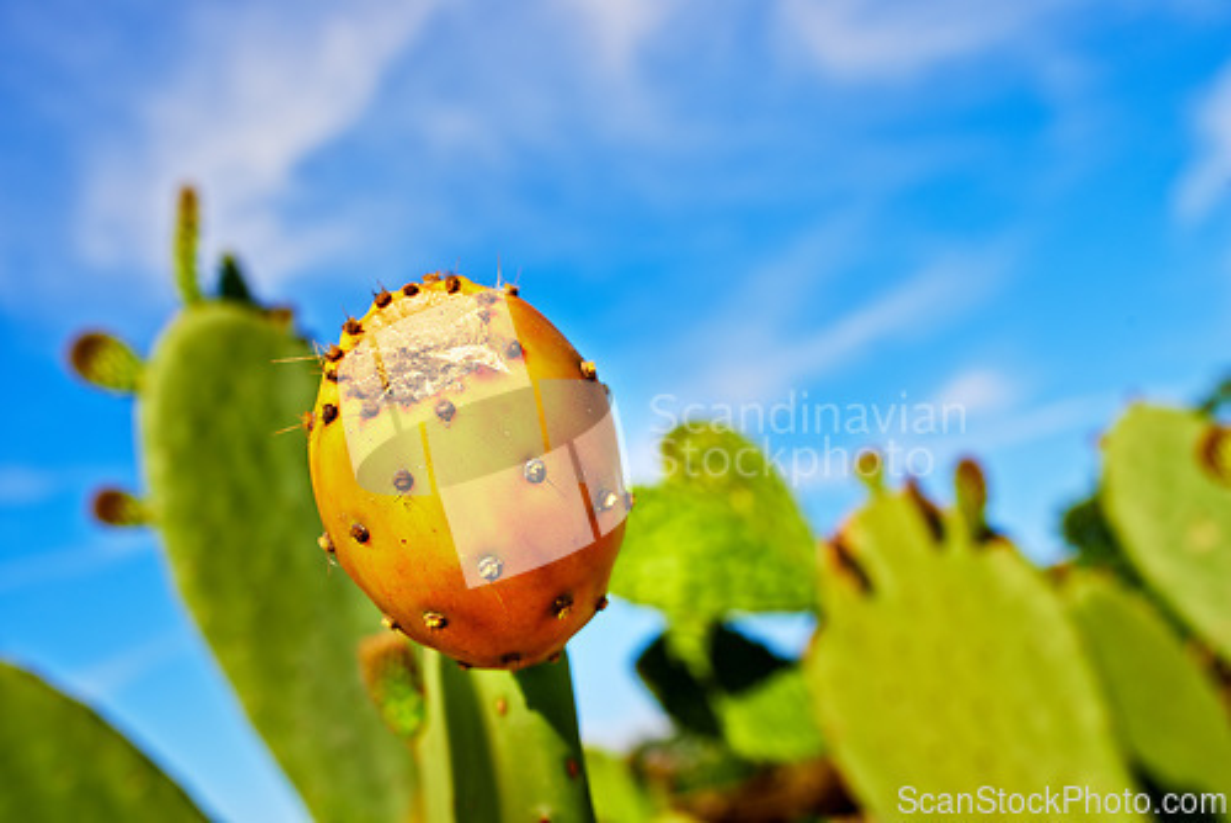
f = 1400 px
The scene depth at the orange cactus fruit seen at (466, 471) is 24.4 centimetres.
The scene depth at the point at (404, 474) is 24.4 centimetres.
The scene depth at the point at (370, 356) is 24.5 centimetres.
The scene depth at the point at (387, 348) is 24.5 centimetres.
The scene depth at the point at (390, 496) is 24.5 centimetres.
Going straight from the orange cactus fruit seen at (466, 471) to the point at (404, 474) covers 1.1 centimetres.
